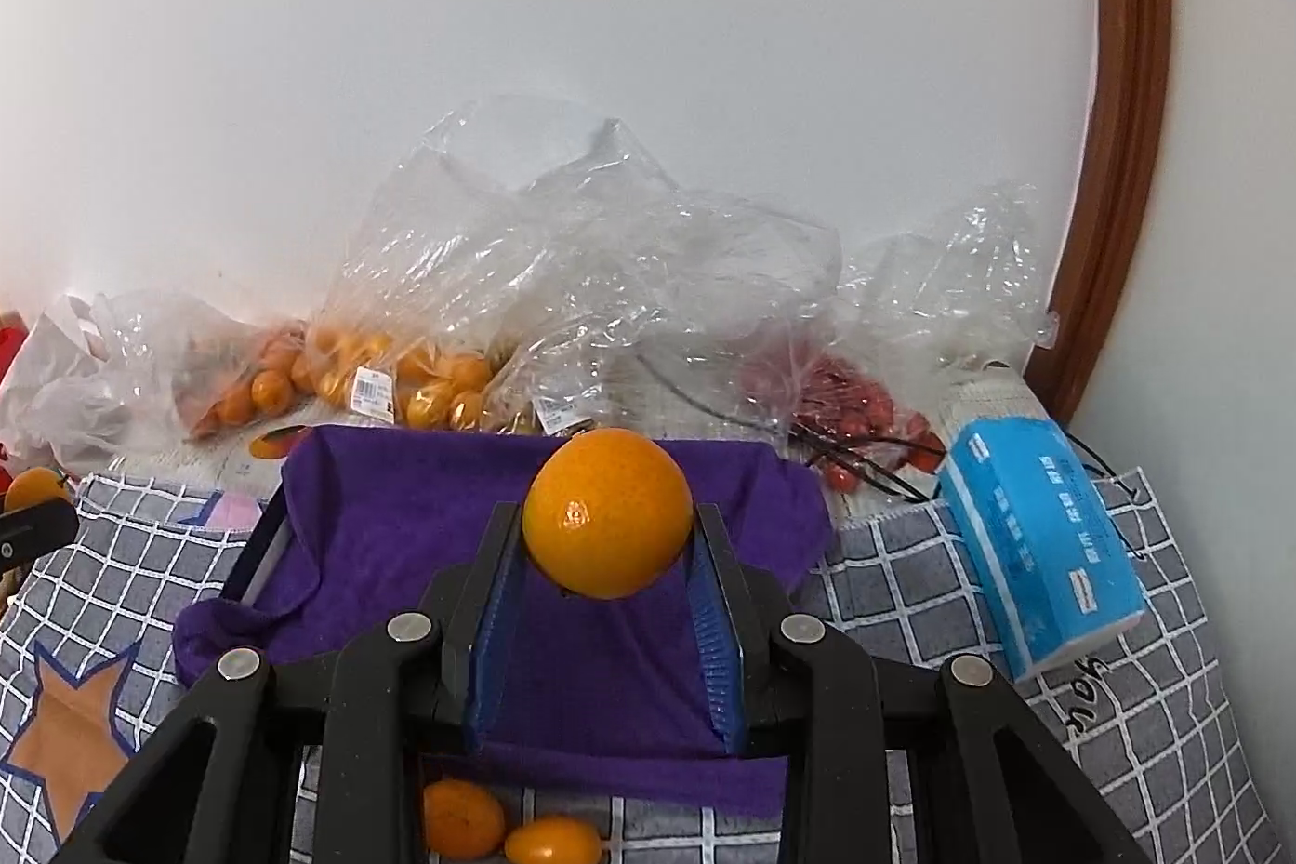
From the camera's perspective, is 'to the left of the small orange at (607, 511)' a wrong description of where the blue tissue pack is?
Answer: Yes
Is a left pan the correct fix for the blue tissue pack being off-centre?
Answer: No
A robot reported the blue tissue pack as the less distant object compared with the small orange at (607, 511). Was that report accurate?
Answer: No
